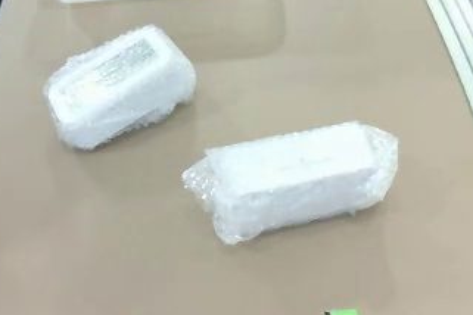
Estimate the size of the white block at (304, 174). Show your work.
True size: about 17.0 cm
Edge pixels: (203, 201), (397, 150)
Apparent size = sqrt((397 - 203)^2 + (201 - 150)^2) = 201 px
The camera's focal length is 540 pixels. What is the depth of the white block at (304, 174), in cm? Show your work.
Distance = focal length * true size / apparent size = 540 * 17.0 / 201 = 45.7 cm
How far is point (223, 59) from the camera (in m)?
0.616
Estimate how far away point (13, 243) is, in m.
0.528
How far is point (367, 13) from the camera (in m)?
0.626
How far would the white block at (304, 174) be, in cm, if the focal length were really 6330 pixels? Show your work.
Distance = focal length * true size / apparent size = 6330 * 17.0 / 201 = 535.4 cm
